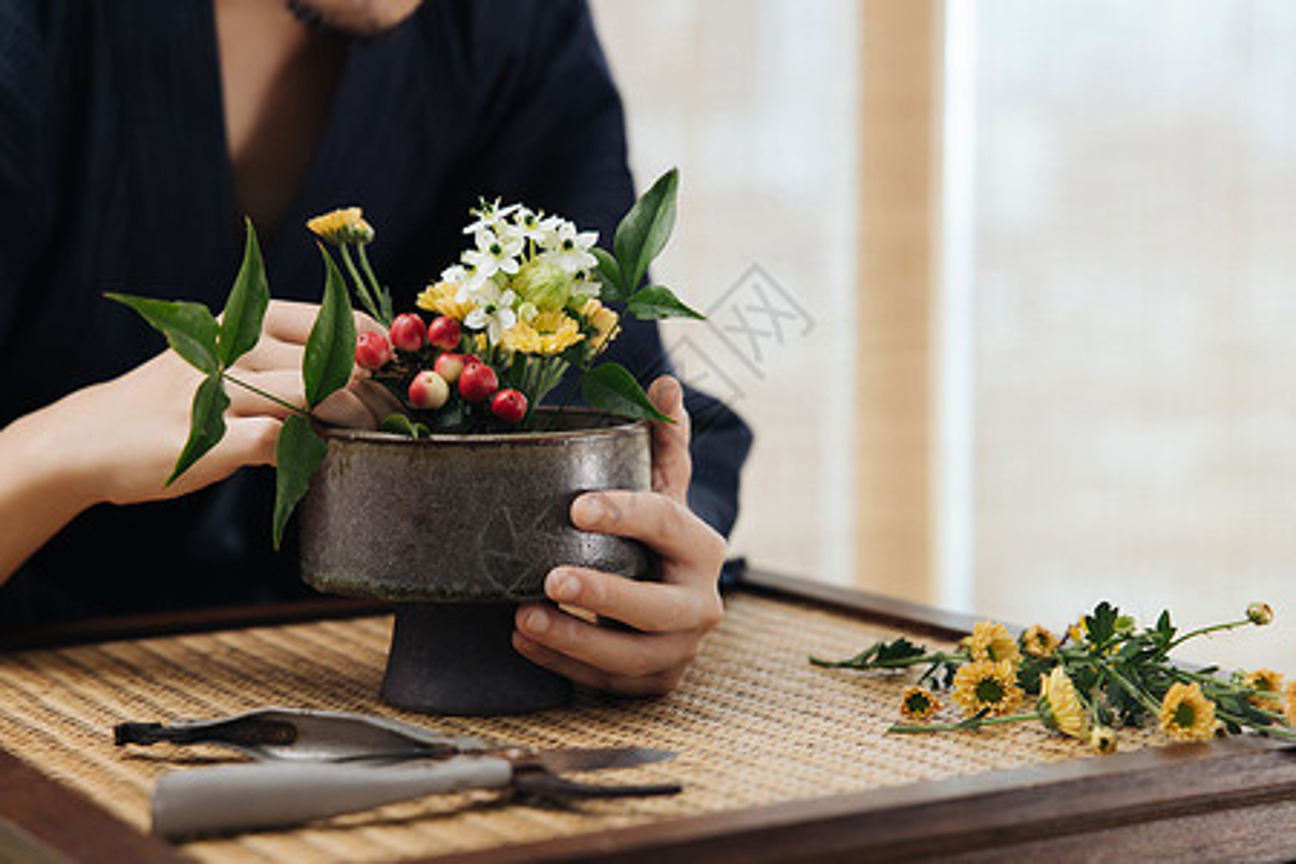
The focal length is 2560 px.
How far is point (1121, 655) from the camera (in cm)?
113.2
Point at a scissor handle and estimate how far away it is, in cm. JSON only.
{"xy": [303, 793], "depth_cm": 96.1}
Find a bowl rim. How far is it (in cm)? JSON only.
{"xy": [499, 436], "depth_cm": 110.0}
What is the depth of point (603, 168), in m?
1.59
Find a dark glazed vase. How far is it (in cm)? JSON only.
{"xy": [468, 545], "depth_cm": 110.2}
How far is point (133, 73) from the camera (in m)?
1.51
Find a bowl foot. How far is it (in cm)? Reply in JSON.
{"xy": [465, 663], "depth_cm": 114.9}
